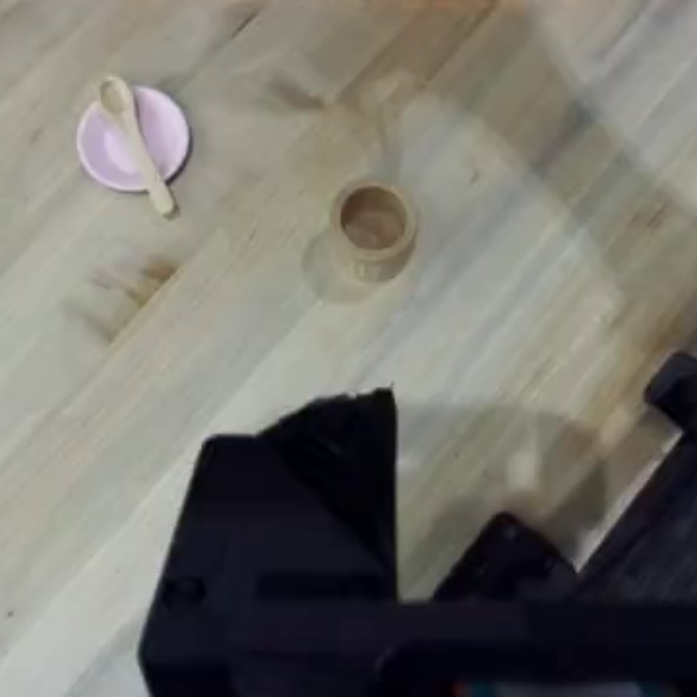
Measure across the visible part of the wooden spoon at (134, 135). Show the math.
True span ≈ 11.6 cm
Edges: (106, 78), (175, 216)
Span in pixels = √((175 - 106)² + (216 - 78)²) = 154 px
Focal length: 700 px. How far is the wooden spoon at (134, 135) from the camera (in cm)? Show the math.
Depth = focal length × true span / span in pixels = 700 × 11.6 / 154 = 52.7 cm
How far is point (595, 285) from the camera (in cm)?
52.3
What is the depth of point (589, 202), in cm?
53.1
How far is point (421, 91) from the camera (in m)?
0.536
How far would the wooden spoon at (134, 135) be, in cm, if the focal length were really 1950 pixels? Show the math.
Depth = focal length × true span / span in pixels = 1950 × 11.6 / 154 = 146.9 cm
